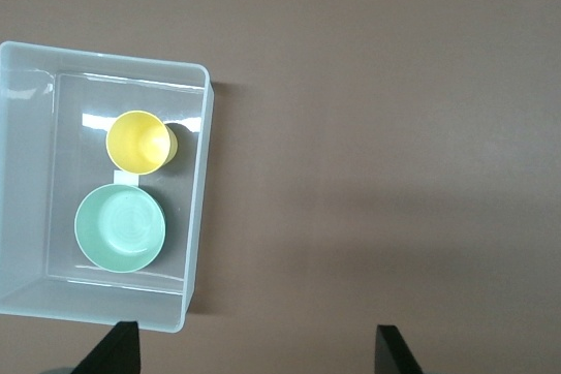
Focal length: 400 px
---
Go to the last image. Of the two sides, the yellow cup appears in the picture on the left.
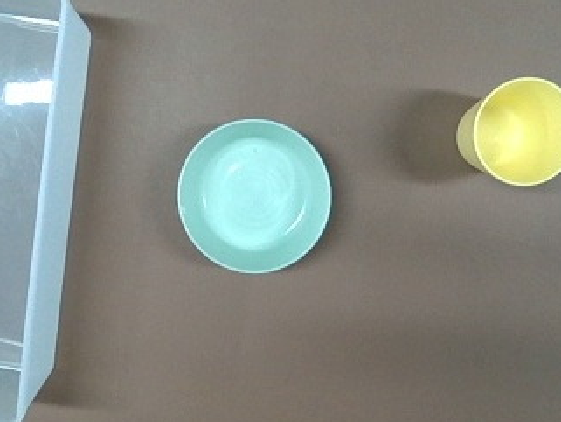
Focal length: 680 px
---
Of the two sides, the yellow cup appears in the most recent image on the right.
